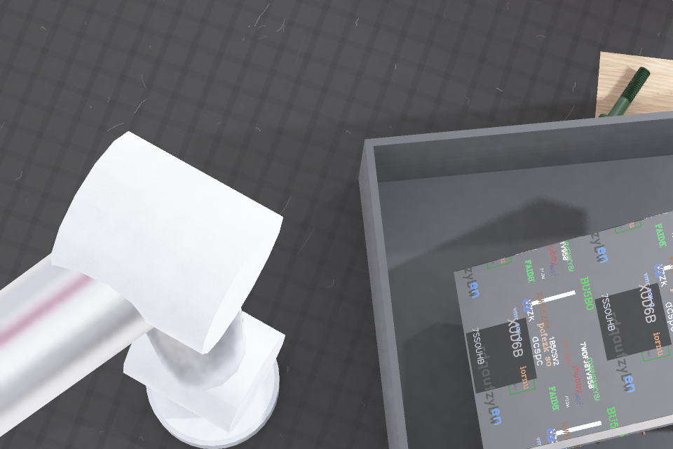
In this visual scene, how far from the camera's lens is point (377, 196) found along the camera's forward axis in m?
1.296

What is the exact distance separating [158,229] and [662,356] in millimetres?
557

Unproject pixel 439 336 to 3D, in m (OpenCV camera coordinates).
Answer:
(0.089, 0.097, 1.388)

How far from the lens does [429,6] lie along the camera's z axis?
1.465 m

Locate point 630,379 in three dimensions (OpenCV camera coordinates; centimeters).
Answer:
(23.0, 12.1, 124.4)

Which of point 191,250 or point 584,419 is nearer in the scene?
point 191,250

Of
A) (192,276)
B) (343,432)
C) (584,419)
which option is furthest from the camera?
(343,432)

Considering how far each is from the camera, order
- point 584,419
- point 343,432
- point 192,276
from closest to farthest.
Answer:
point 192,276, point 584,419, point 343,432

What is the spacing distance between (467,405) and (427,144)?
0.764ft

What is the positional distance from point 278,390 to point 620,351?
0.965ft

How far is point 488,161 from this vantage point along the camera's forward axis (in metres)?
1.388

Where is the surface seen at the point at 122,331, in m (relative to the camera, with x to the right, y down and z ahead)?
(-0.113, 0.057, 0.843)

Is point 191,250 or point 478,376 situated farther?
point 478,376

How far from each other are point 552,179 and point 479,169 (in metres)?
0.068

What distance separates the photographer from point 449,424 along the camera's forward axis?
53.94 inches

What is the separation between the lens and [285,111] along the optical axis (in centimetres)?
143.7

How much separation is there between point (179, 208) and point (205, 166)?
0.607 m

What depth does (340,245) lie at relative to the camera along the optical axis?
1409mm

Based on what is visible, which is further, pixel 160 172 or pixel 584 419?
pixel 584 419

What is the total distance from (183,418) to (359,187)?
0.849 ft

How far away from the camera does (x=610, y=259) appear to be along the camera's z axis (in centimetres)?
128.5

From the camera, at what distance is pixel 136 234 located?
81.4cm

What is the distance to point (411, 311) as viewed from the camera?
139.3 cm
